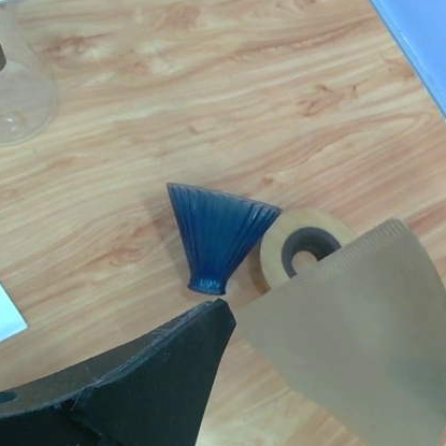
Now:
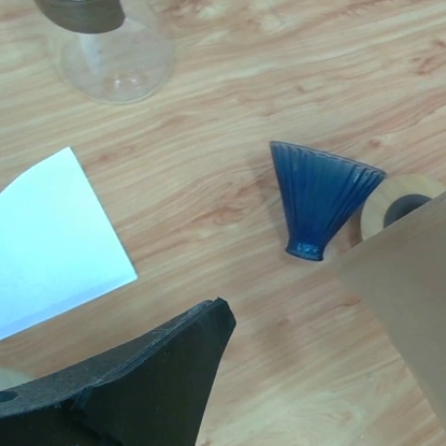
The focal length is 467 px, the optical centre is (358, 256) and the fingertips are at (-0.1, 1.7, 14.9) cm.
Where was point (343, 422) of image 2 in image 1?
out of view
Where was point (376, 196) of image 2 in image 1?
[274, 230]
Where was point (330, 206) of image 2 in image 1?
[231, 243]
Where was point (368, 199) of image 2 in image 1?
[265, 234]
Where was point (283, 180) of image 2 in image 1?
[182, 220]
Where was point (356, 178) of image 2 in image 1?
[254, 216]
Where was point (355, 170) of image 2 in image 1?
[253, 208]
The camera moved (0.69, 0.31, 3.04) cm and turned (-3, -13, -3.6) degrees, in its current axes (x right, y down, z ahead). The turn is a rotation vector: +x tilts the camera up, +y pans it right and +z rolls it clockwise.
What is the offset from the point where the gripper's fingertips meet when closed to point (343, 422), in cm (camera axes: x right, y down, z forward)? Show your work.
In image 1: out of view, so can't triangulate
Estimated depth: about 36.5 cm
Right of the camera = (x - centre x) * depth / focal length = (343 - 358) * 36.5 / 467 = -1.2 cm
Down from the camera = (y - centre y) * depth / focal length = (422 - 256) * 36.5 / 467 = 13.0 cm
From the fingertips = (right, down, depth) - fingertips = (-1.2, 13.0, 36.5) - (-0.1, 1.7, 14.9) = (-1.1, 11.3, 21.6) cm
Between the fingers? no
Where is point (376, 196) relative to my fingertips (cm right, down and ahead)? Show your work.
In image 1: (274, 230)
Lens distortion: small
Without the rotation = (274, 230) rotated by (3, 13, 3.6) degrees = (383, 204)
Disparity in y = 204 - 196 = 8 px, too small to triangulate
Estimated depth: about 38.9 cm
Right of the camera = (x - centre x) * depth / focal length = (376 - 358) * 38.9 / 467 = 1.5 cm
Down from the camera = (y - centre y) * depth / focal length = (196 - 256) * 38.9 / 467 = -5.0 cm
From the fingertips = (right, down, depth) - fingertips = (1.5, -5.0, 38.9) - (-0.1, 1.7, 14.9) = (1.6, -6.7, 24.0) cm
Between the fingers? no
